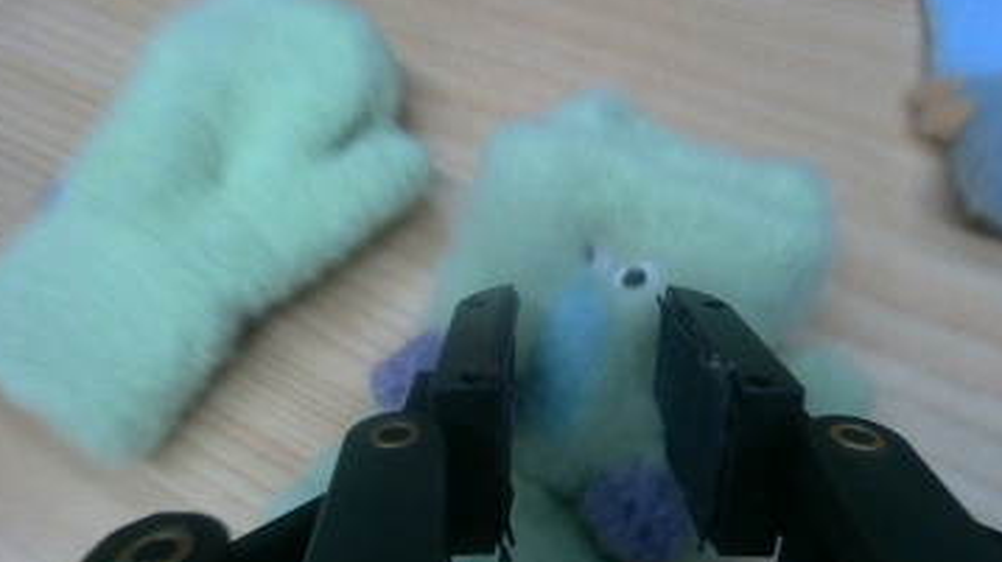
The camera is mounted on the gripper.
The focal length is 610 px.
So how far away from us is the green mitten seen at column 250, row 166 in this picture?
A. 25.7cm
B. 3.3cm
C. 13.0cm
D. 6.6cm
C. 13.0cm
